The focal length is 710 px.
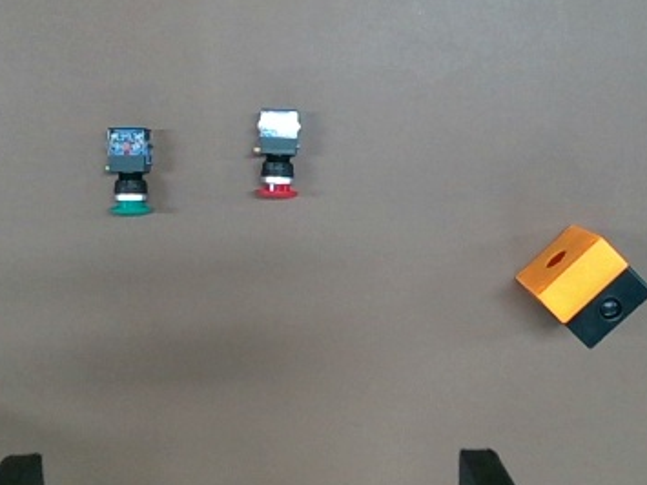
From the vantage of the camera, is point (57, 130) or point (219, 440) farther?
point (219, 440)

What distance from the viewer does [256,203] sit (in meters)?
0.658

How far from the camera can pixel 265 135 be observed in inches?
24.40

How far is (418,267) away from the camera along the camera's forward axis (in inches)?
26.22

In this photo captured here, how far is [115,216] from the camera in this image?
0.660m

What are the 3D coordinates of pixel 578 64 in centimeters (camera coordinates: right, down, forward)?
(22.8, -16.0, 63.1)

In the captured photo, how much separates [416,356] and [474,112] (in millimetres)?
235

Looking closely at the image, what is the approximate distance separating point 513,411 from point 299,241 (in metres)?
0.262

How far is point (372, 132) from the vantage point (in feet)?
2.115

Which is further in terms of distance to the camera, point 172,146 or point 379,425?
point 379,425

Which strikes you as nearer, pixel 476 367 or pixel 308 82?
pixel 308 82

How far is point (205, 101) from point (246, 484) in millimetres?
376

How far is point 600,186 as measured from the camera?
2.133 ft

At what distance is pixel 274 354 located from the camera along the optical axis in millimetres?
683

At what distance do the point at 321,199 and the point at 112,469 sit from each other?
34.1 centimetres

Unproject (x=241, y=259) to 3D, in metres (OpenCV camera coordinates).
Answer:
(-0.078, 0.016, 0.667)

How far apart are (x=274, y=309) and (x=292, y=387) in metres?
0.080

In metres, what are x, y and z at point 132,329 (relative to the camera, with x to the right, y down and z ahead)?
(-0.185, 0.083, 0.679)

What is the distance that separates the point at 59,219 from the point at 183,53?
19.7 cm

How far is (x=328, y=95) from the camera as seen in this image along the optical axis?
64.0 centimetres

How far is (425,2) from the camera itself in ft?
2.046
